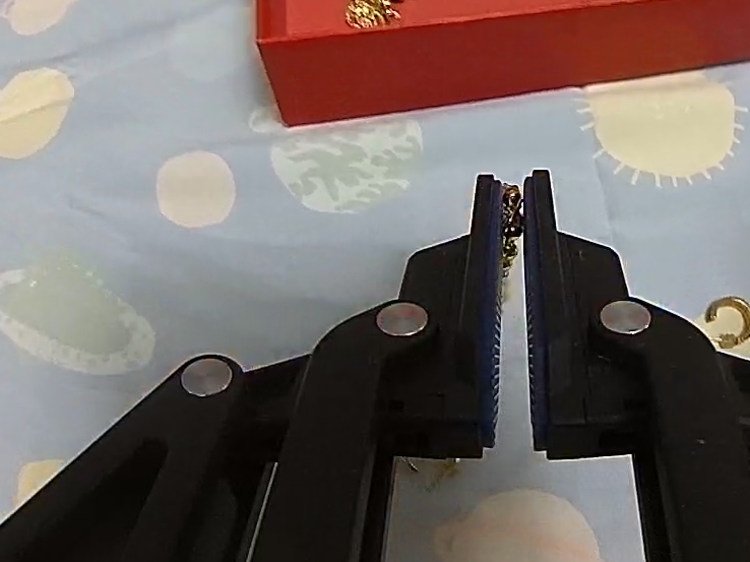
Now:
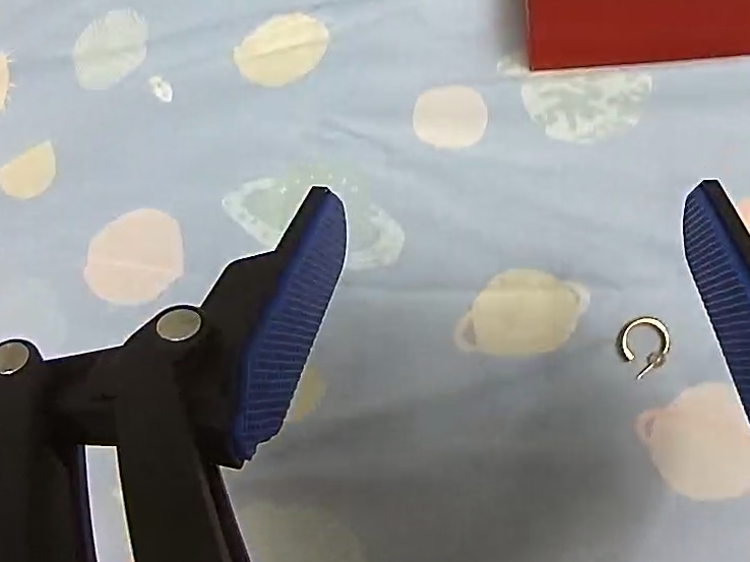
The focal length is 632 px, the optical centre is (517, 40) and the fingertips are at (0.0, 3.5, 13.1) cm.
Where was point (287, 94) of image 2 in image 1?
[30, 167]
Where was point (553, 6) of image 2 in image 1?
[292, 59]
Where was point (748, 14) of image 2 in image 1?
[543, 44]
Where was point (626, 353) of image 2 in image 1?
[411, 464]
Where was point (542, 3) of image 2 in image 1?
[278, 57]
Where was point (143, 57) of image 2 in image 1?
out of view
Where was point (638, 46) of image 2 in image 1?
[409, 90]
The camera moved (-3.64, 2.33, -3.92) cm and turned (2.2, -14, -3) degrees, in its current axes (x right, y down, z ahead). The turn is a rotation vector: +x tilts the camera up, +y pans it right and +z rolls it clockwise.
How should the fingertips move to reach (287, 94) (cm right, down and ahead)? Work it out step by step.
Same point in image 1: (30, 167)
Lens distortion: too large to triangulate
Depth by eye ≈ 25.5 cm
Right of the camera ≈ -9.8 cm
Down from the camera ≈ 2.3 cm
Offset = (right, down, depth) - fingertips = (-9.8, 2.3, 25.5) - (0.0, 3.5, 13.1) = (-9.8, -1.2, 12.4) cm
Is that point where the fingertips would close? no
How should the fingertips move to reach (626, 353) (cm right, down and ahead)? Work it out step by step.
Same point in image 1: (411, 464)
Lens distortion: too large to triangulate
Depth by eye ≈ 18.7 cm
Right of the camera ≈ 3.6 cm
Down from the camera ≈ 10.3 cm
Offset = (right, down, depth) - fingertips = (3.6, 10.3, 18.7) - (0.0, 3.5, 13.1) = (3.6, 6.8, 5.6) cm
Is that point where the fingertips would close? no
